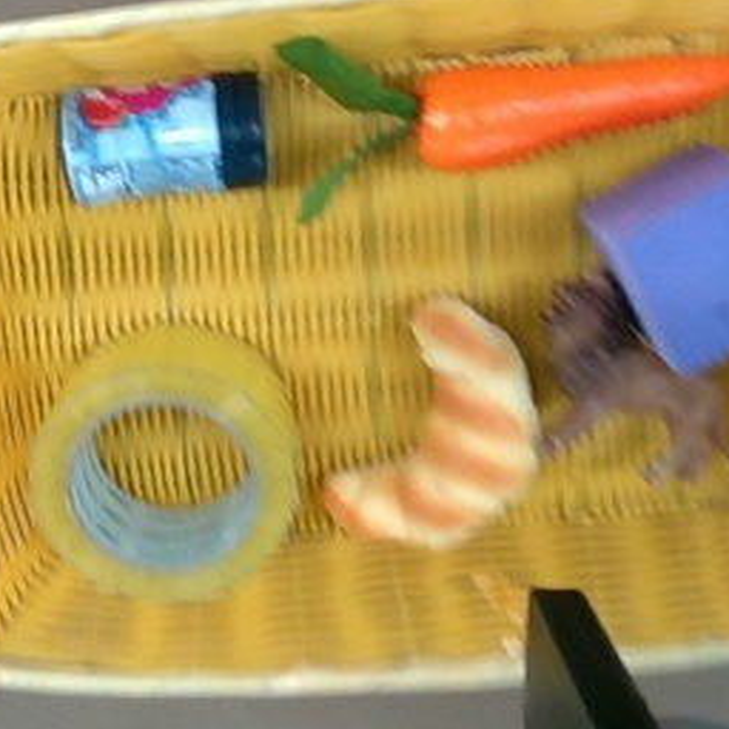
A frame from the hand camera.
From the camera's view, does putting your hand on the left side of the croissant and pushing move the croissant toward the tape? No
If the tape tows the croissant behind it, which way is the pair heading in the image, left or right? Left
Suppose a robot must pull the yellow basket at (x=9, y=280), not push it, so it ends up further off-centre in the image. Which side of the yellow basket at (x=9, y=280) should the gripper hold, left or right? Left
Which of the tape or the yellow basket at (x=9, y=280) would leave less free room in a box after being packed? The yellow basket
From one position equally far from both, which of the tape or the yellow basket at (x=9, y=280) would only fit entirely in the frame at a wider zoom? The yellow basket
